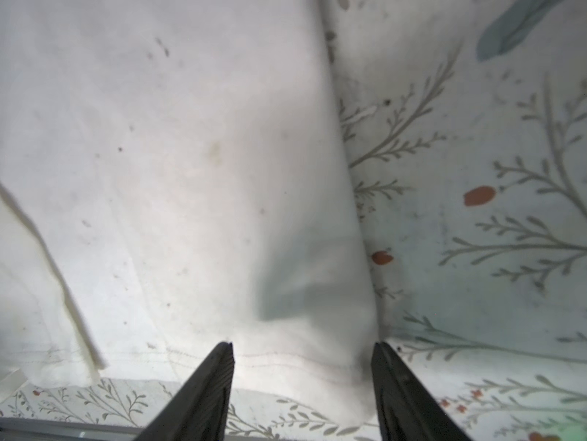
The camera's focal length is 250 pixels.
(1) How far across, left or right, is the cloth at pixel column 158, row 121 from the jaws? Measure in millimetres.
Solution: Roughly 52 millimetres left for the cloth at pixel column 158, row 121.
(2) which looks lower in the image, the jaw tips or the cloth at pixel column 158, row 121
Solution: In the image, the jaw tips appear lower than the cloth at pixel column 158, row 121.
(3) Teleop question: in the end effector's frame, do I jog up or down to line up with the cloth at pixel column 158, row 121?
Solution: For pointing at the cloth at pixel column 158, row 121, the required vertical shift in the tool frame is up.
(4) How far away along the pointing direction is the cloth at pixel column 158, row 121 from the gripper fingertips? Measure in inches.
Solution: 1.3 inches ahead.
